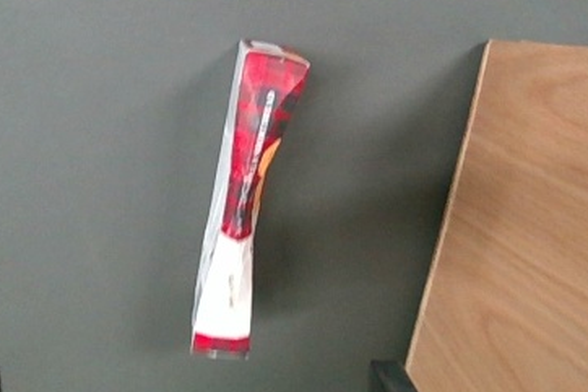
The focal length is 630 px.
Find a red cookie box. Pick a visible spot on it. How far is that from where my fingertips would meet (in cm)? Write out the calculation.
Where the fingertips would meet: pixel (180, 368), depth ~ 16.3 cm
Red cookie box: pixel (247, 200), depth ~ 40.0 cm
Forward = object depth - fingertip depth = 40.0 - 16.3 = 23.7 cm
Right of the fingertips ~ 2.5 cm
Down from the fingertips ~ -3.1 cm
Straight-line distance = sqrt(forward**2 + right**2 + down**2) = sqrt(23.7**2 + 2.5**2 + (-3.1)**2) = 24.0 cm
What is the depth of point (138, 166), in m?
0.503
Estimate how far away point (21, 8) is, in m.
0.467
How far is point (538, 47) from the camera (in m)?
0.417
